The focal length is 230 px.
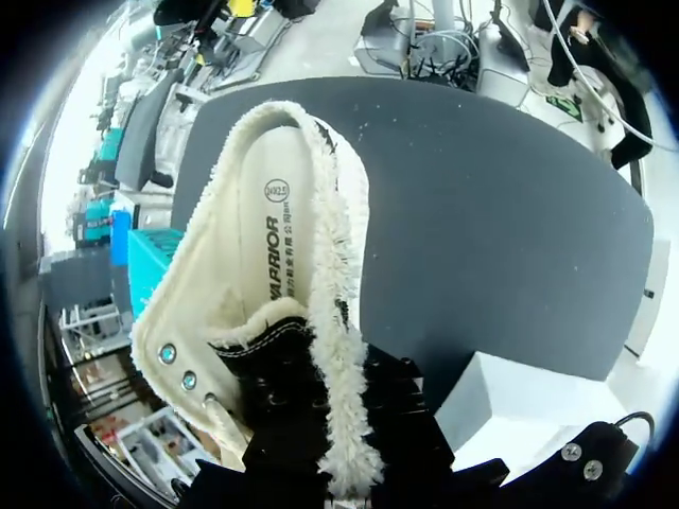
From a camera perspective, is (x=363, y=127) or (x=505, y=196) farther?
(x=363, y=127)

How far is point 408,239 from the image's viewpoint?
0.962 ft

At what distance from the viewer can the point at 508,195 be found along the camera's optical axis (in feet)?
0.769

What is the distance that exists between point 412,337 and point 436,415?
6.38 inches

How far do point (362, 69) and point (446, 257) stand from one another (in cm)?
124.1

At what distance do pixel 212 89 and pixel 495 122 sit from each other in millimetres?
2344

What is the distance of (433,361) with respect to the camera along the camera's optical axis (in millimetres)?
297

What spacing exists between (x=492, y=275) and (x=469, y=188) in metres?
0.120

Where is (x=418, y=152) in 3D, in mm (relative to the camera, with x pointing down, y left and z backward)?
(-149, -100, -273)

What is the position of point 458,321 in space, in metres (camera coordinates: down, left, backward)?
(0.086, -0.159, -0.279)

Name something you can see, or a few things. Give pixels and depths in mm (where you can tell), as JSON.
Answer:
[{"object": "shoe", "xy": [266, 256]}, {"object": "insole", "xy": [274, 227], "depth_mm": 98}]

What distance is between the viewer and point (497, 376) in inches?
8.28

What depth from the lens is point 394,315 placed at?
313 mm

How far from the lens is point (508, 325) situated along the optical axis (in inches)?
9.84

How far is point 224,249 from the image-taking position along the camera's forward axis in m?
0.096

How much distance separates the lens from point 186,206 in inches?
18.90

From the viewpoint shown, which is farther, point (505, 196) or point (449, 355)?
point (449, 355)
